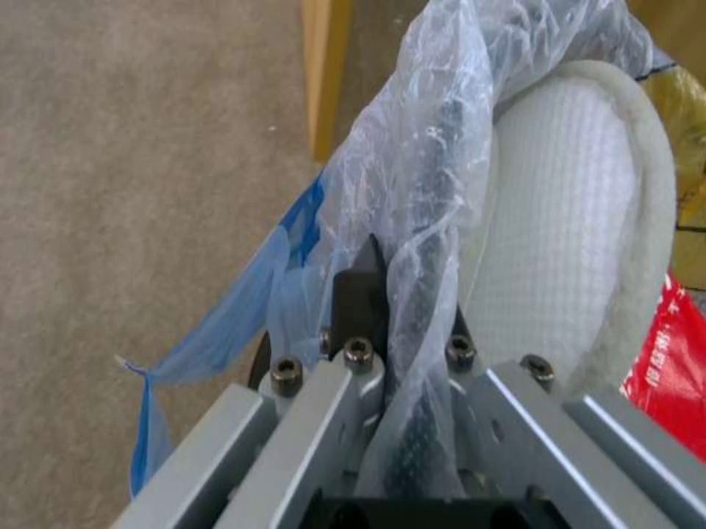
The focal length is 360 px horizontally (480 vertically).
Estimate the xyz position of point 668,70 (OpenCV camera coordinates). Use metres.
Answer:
(0.121, -0.056, 0.136)

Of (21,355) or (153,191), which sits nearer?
(21,355)

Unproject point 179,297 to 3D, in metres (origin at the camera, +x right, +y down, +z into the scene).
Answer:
(-0.194, 0.026, 0.403)

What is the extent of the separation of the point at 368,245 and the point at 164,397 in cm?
31.8

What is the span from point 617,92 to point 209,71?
1.851 feet

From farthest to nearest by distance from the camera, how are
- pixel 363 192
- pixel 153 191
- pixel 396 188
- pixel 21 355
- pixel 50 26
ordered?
pixel 50 26, pixel 153 191, pixel 21 355, pixel 363 192, pixel 396 188

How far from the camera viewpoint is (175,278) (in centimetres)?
41.2

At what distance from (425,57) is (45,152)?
52.3 centimetres

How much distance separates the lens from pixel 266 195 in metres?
0.480

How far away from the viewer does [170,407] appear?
35.8 centimetres

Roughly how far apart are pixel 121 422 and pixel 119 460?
1.04 inches

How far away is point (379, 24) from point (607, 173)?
653mm

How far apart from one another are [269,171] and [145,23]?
305 millimetres

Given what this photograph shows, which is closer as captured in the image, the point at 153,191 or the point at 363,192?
the point at 363,192

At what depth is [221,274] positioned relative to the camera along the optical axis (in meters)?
0.424

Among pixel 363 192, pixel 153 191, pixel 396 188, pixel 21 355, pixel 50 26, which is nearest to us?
pixel 396 188

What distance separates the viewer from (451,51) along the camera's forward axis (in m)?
0.116

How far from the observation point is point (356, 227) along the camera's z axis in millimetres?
145

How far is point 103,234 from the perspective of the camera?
416 mm

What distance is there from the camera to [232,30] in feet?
1.994

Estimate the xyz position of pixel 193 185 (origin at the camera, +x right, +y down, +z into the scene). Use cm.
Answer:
(-20.6, -7.9, 46.7)

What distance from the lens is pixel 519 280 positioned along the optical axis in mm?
136
